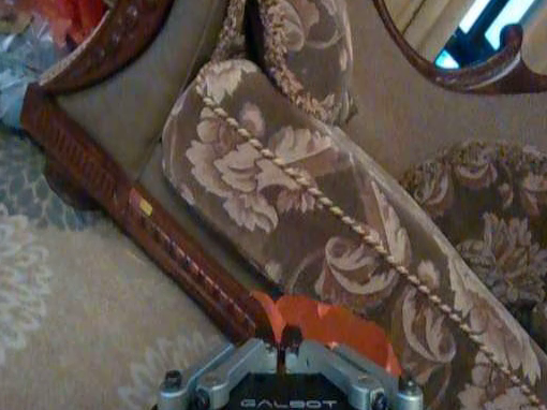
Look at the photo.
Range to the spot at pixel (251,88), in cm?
About 65 cm from the camera.

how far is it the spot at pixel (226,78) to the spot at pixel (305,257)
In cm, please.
About 28 cm apart.

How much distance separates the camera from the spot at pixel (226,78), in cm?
Close to 64 cm.

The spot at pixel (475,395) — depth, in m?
I'd say 0.65 m.

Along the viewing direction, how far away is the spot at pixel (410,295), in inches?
It's 25 in away.

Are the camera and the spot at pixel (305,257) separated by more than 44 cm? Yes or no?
yes

